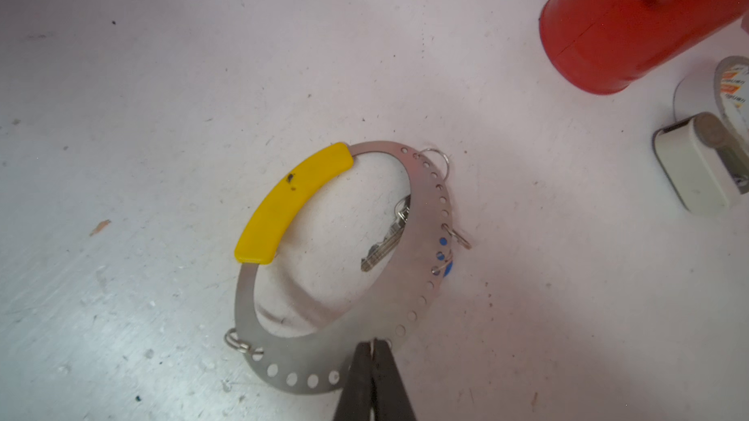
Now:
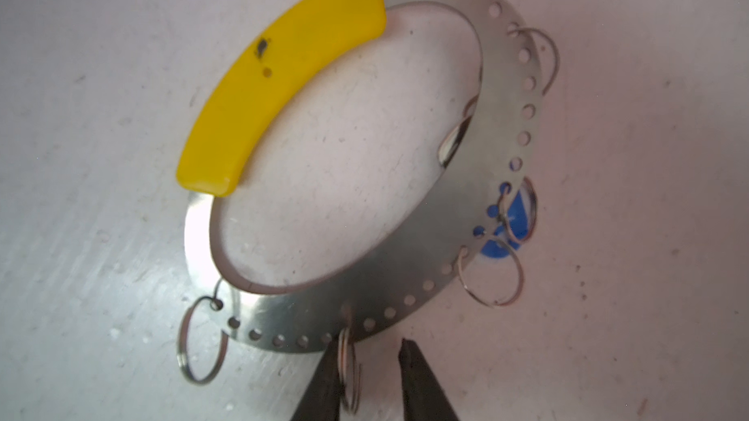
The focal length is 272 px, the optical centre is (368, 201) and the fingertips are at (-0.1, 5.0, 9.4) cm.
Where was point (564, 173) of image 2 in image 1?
[477, 222]
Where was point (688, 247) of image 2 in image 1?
[556, 282]
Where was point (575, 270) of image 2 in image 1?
[484, 285]
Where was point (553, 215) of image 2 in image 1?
[471, 246]
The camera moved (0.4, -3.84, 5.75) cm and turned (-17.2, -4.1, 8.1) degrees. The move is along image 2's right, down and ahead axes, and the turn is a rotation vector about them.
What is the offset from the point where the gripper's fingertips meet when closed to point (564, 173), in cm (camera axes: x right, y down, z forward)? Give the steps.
Same point in image 1: (477, 222)
Lens distortion: small
Corrected for the turn = (477, 222) rotated by (17.2, 4.1, -8.1) degrees = (500, 121)
Disparity in x = 500 - 564 = -64 px
Pixels from centre = 500 - 368 = 132 px
Depth = (focal length * move right - pixels from centre * move ahead) / disparity = (272 * 0.4 - 132 * 5.75) / (-64) = (108.8 - 759) / (-64) = -650.2 / (-64) = 10.2 cm
Right of the camera = (x - centre x) * depth / focal length = (564 - 368) * 10.2 / 272 = 7.3 cm
Down from the camera = (y - centre y) * depth / focal length = (173 - 201) * 10.2 / 272 = -1.0 cm
Offset = (right, down, depth) - fingertips = (7.3, -1.0, 10.2) - (-0.1, 5.0, 9.4) = (7.4, -6.0, 0.8) cm
Between the fingers? no
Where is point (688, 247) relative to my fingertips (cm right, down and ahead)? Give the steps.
Same point in image 1: (556, 282)
Lens distortion: small
Corrected for the turn = (556, 282) rotated by (17.2, 4.1, -8.1) degrees = (584, 171)
Disparity in x = 584 - 688 = -104 px
Pixels from centre = 584 - 368 = 216 px
Depth = (focal length * move right - pixels from centre * move ahead) / disparity = (272 * 0.4 - 216 * 5.75) / (-104) = (108.8 - 1242) / (-104) = -1133.2 / (-104) = 10.9 cm
Right of the camera ~ 12.9 cm
Down from the camera ~ 1.7 cm
Offset = (right, down, depth) - fingertips = (12.9, 1.7, 10.9) - (-0.1, 5.0, 9.4) = (13.0, -3.3, 1.5) cm
Between the fingers? no
